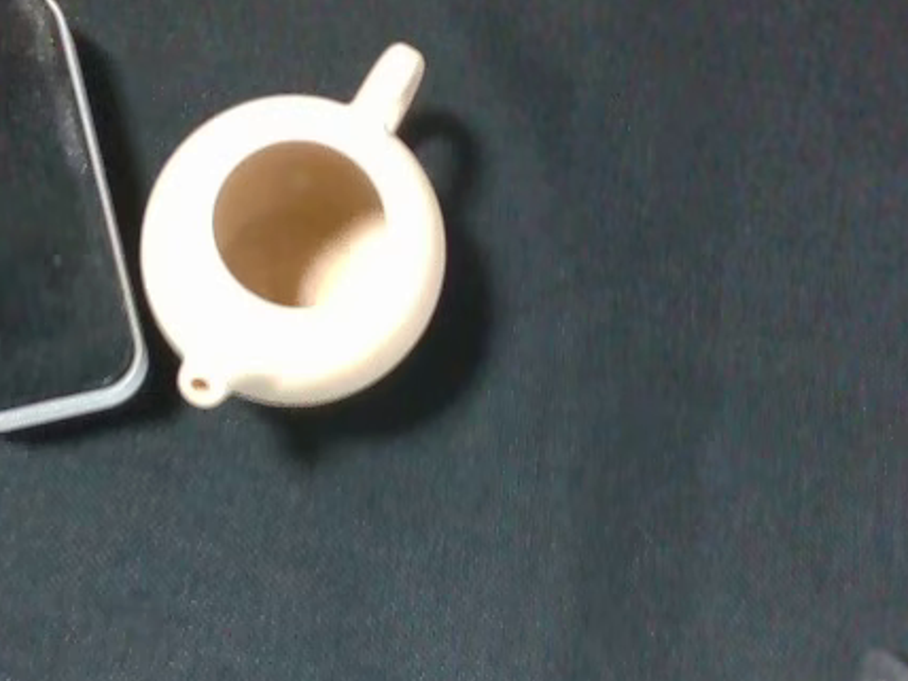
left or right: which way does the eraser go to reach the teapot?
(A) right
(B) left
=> (A)
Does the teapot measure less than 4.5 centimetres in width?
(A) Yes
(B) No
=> (B)
